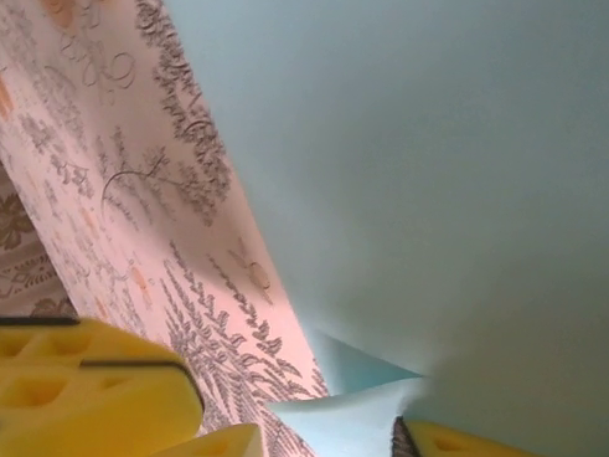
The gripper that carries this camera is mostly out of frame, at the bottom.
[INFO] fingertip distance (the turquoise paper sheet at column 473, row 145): 2.5 in
